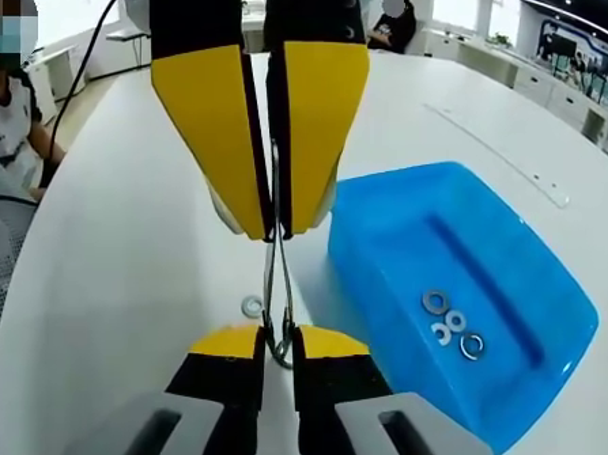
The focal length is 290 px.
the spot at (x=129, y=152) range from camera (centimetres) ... 28.6
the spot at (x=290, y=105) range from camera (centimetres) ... 5.9
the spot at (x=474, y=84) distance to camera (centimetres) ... 62.6
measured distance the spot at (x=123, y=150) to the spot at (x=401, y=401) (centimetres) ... 36.1
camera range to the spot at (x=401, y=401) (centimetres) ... 6.1
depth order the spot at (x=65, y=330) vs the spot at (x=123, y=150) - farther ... spot at (x=123, y=150)
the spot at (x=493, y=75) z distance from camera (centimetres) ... 223.2
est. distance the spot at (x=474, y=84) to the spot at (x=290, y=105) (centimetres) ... 82.4
